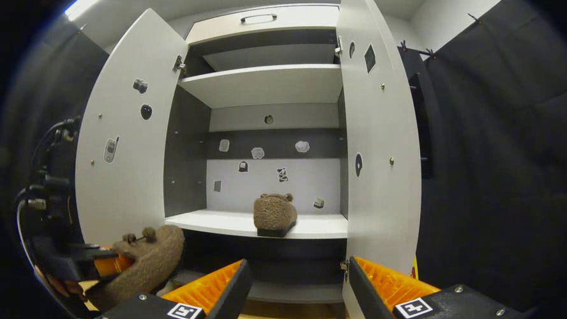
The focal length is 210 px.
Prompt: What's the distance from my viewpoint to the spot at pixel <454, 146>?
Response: 72.4 cm.

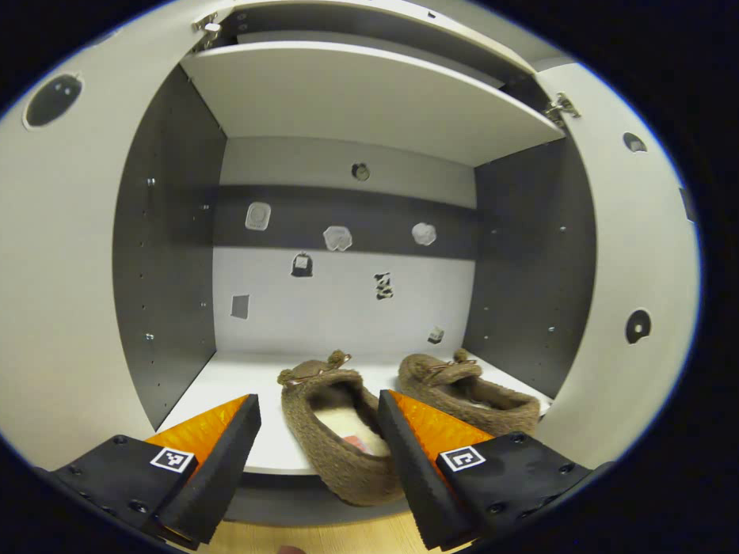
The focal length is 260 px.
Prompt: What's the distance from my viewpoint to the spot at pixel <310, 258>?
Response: 40.0 cm.

